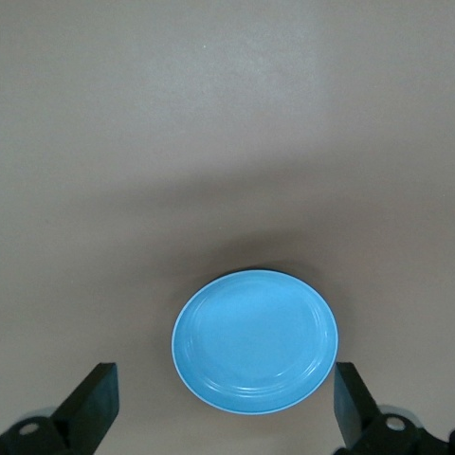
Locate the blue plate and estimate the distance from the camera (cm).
(x=255, y=341), 46 centimeters
